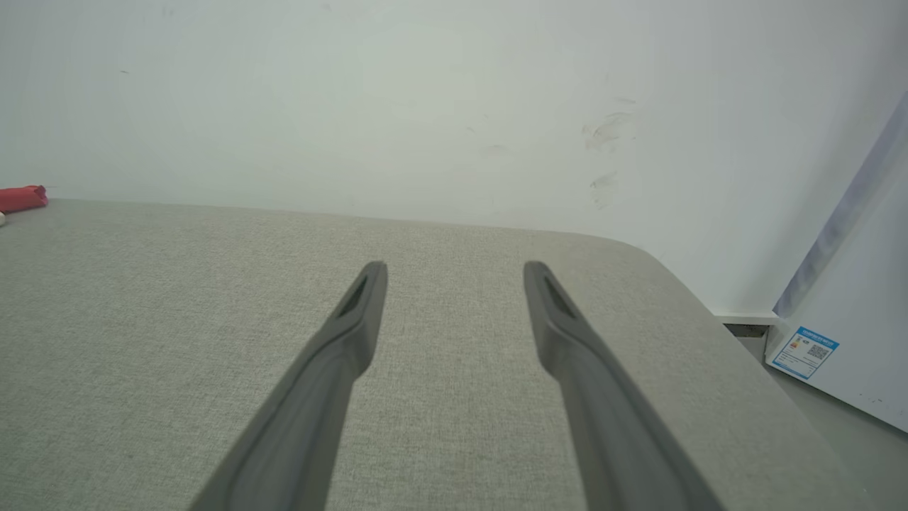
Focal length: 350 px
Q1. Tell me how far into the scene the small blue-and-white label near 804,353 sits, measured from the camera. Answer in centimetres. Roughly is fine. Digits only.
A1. 66

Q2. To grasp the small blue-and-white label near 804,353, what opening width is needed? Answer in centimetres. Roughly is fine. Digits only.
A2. 10

